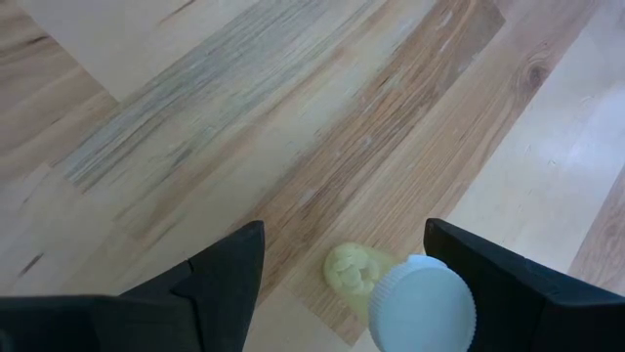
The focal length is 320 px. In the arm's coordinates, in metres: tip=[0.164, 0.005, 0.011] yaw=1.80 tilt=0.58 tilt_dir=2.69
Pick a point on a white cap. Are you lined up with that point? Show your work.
White cap: pixel (422, 304)
Where the gripper would land: (318, 229)
Offset right in the picture ≈ -0.005 m, after correcting for the viewing angle (in raw pixels, the point is right of the landing spot)
Offset up in the picture ≈ -0.011 m
Picture right, in the arm's axes = (cos(yaw), sin(yaw)) = (cos(1.80), sin(1.80)) = (-0.227, 0.974)
Picture up, in the arm's axes = (-sin(yaw), cos(yaw)) = (-0.974, -0.227)
Move = offset right × picture right + offset up × picture up = -0.005 × (-0.227, 0.974) + (-0.011) × (-0.974, -0.227) = (0.012, -0.002) m
Target = tip + move = (0.164, 0.005) + (0.012, -0.002) = (0.176, 0.003) m
Distance to move = √(0.012² + (-0.002)²) = 0.012 m
Lined up (within 0.02 m)? 0.012 < 0.02, so yes
